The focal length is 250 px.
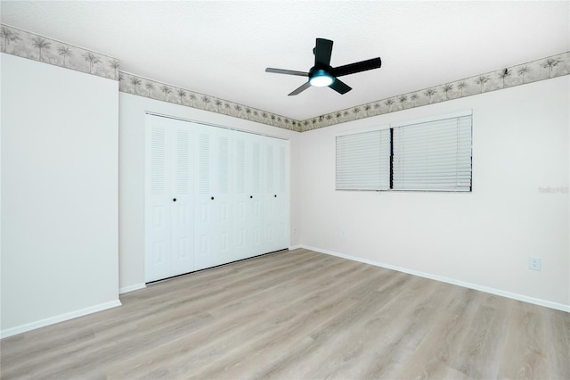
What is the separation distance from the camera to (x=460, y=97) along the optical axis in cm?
320

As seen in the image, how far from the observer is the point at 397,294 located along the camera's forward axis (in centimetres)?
293

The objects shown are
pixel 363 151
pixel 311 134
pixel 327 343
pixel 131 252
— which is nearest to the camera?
pixel 327 343

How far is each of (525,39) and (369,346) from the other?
3.06 m

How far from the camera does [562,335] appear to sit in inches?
83.3

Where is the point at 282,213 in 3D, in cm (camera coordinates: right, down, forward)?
(-4, 47, 491)

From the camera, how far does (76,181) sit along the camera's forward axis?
244cm

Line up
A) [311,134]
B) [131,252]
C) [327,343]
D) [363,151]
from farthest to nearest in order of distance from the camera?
[311,134]
[363,151]
[131,252]
[327,343]

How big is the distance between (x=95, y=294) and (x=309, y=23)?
3.27 meters

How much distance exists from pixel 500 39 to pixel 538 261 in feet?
7.62

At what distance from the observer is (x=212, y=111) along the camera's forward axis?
3.85m

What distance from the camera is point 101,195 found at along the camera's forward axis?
2576mm

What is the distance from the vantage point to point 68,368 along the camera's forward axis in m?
1.73

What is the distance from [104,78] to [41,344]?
2.49 m

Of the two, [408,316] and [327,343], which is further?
[408,316]

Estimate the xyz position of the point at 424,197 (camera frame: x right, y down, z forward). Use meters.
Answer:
(1.97, 0.11, 3.52)

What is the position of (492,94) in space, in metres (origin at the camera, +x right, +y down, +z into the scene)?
(2.47, -1.14, 2.97)

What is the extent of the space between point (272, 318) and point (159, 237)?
189 centimetres

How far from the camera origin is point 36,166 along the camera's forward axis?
225 cm

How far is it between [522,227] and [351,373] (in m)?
2.60

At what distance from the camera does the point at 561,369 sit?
1.73 metres

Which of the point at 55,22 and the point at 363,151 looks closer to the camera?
the point at 55,22

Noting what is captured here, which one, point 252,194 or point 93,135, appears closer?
point 93,135
